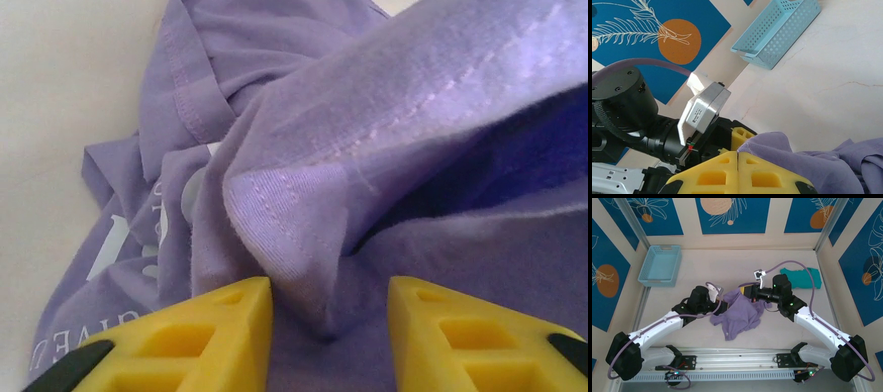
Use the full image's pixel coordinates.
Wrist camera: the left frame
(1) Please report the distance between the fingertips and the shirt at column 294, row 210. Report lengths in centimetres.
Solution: 2.5
